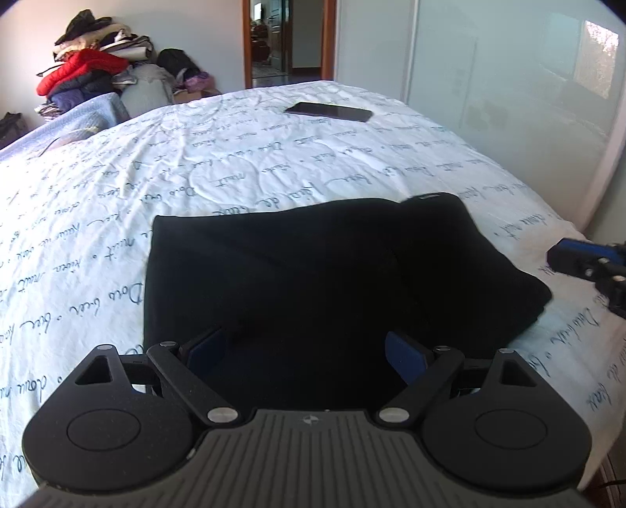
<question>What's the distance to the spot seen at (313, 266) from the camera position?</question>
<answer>Approximately 0.206 m.</answer>
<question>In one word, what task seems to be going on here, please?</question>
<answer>Folding</answer>
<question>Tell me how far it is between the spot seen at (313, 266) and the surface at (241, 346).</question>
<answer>Approximately 0.075 m.</answer>
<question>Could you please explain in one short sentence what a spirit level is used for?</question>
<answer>A spirit level is used to check whether a surface is perfectly horizontal or vertical.</answer>
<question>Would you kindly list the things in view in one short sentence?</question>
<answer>I can see a bed with a patterned white sheet, a folded black cloth, a dark phone-like object, a pile of clothes, a doorway, a glossy white panel and black gripper parts.</answer>
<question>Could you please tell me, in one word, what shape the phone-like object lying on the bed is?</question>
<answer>Rectangular</answer>
